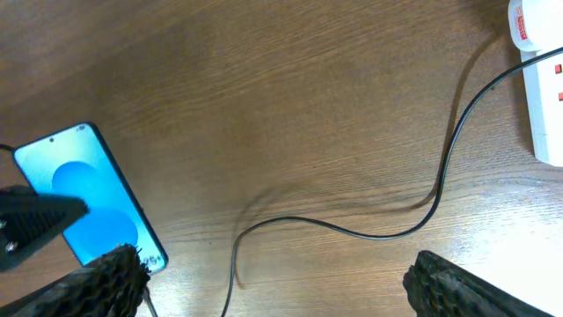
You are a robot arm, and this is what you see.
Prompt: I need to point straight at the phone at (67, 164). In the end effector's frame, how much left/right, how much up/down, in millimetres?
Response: 195 mm left / 42 mm down.

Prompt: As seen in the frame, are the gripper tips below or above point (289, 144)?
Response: Below.

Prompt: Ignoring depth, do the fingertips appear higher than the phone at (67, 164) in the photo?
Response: No.

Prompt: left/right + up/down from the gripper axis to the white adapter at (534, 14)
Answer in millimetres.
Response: 181 mm right / 80 mm up.

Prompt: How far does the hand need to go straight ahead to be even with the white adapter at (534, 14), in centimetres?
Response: 15.6 cm.

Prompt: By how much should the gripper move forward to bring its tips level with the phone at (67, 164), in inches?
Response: 6.3 in.

